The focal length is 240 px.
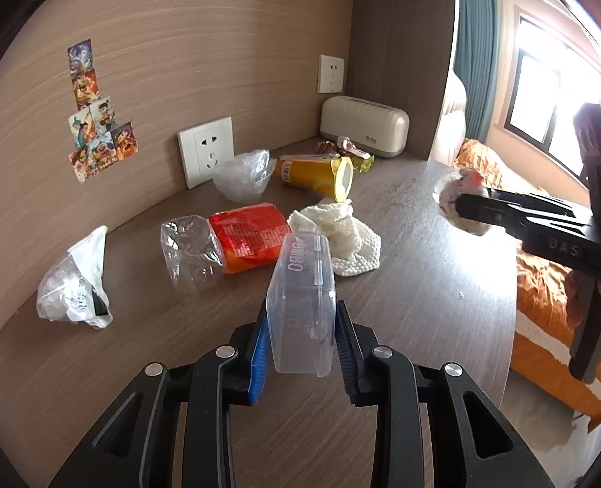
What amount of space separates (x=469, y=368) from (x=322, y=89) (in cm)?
50.1

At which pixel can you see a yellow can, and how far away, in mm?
(316, 176), 267 mm

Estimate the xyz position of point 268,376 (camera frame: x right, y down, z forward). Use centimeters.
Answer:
(-2.1, 8.7, 13.8)

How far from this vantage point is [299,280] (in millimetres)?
105

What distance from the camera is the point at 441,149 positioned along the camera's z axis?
0.655 metres

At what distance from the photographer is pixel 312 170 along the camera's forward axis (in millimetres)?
268

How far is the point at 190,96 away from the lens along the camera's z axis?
9.39 inches

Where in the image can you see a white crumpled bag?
(73, 286)

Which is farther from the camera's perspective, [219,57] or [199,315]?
[219,57]

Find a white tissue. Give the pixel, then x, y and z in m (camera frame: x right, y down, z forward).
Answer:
[339, 236], at (0.034, -0.007, 0.207)

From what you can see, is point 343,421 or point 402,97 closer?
point 343,421

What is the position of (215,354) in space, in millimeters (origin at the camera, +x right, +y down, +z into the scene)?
(-30, 38, 73)

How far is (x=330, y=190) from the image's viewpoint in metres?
0.263

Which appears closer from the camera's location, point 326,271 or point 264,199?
point 326,271

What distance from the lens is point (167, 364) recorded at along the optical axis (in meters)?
0.136

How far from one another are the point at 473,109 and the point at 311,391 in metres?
2.481

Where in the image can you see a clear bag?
[242,178]

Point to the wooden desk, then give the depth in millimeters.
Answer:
(417, 302), 186 millimeters

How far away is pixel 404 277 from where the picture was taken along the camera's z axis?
0.206 m

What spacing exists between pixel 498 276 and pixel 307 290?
10.13 inches

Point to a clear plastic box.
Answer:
(303, 302)

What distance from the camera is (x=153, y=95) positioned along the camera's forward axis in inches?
7.86

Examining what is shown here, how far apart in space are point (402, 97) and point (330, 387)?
1.722 feet
